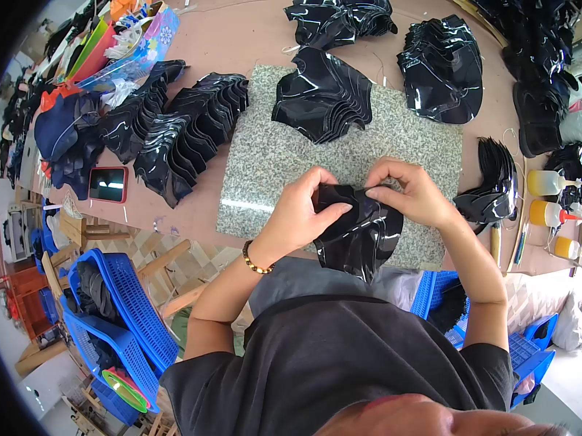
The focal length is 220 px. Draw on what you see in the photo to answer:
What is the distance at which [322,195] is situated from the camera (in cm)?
29.2

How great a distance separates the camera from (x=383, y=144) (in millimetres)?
319

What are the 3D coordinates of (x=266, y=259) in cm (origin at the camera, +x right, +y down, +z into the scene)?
(-3.1, 5.3, 28.0)

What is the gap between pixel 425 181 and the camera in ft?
0.746

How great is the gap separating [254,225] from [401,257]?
9.66 inches

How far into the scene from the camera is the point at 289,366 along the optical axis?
19.3cm

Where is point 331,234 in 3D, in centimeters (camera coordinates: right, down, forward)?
(6.1, 2.6, 33.7)

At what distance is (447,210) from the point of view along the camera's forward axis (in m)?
0.230

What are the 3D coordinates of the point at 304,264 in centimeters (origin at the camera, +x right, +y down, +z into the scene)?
(2.4, 8.4, 39.6)

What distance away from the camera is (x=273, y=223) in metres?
0.274

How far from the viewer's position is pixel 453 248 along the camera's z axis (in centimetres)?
25.6

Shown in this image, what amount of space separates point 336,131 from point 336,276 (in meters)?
0.232

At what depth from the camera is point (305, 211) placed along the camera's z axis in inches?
10.38

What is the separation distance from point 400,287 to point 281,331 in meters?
0.267

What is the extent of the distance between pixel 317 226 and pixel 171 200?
0.272m

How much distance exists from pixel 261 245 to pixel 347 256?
0.129 meters

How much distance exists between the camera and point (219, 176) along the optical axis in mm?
370
